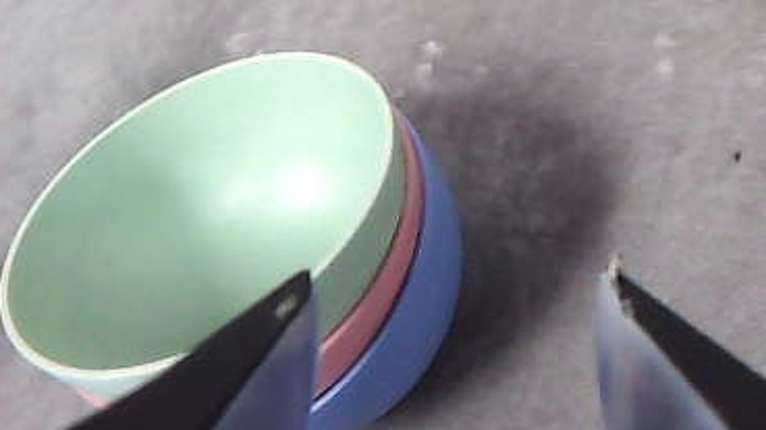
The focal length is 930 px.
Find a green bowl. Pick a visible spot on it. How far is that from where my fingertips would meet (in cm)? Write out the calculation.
Where the fingertips would meet: at (458, 294), depth ≈ 13.4 cm
Green bowl: at (204, 210), depth ≈ 39.8 cm
Ahead = object depth - fingertip depth = 39.8 - 13.4 = 26.4 cm
Right of the fingertips ≈ -10.8 cm
Down from the fingertips ≈ 1.5 cm
Total distance = sqrt(ahead^2 + right^2 + down^2) = sqrt(26.4^2 + (-10.8)^2 + 1.5^2) = 28.6 cm
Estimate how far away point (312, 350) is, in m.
0.120
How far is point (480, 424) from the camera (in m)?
0.360
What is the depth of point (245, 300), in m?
0.396
